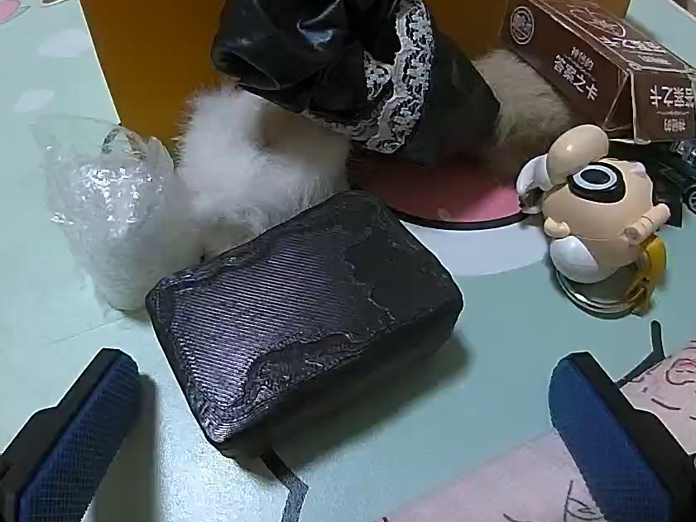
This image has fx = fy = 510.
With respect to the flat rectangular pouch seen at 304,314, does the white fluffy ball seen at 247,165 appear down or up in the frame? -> Up.
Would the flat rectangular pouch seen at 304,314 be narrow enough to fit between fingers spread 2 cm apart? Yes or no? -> No.
